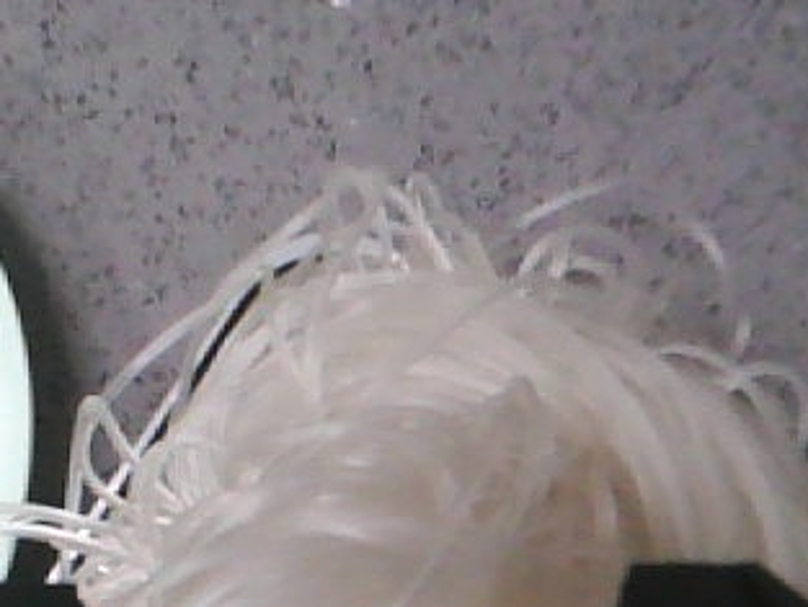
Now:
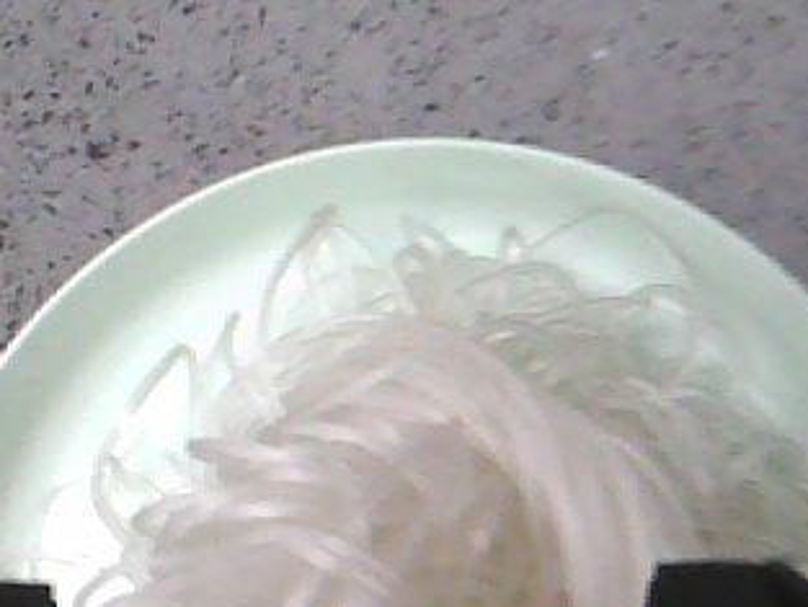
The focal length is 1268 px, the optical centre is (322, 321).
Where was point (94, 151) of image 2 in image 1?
out of view
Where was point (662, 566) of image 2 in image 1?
on the gripper
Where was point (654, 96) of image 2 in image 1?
out of view
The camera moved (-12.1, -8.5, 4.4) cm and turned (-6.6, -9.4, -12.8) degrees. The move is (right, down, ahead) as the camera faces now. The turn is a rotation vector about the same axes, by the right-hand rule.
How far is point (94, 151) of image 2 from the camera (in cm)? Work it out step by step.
In image 1: out of view, so can't triangulate
Depth by eye ≈ 26.7 cm
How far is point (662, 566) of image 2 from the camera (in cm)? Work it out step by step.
In image 1: it moves with the camera, so can't triangulate
Depth by eye ≈ 10.4 cm
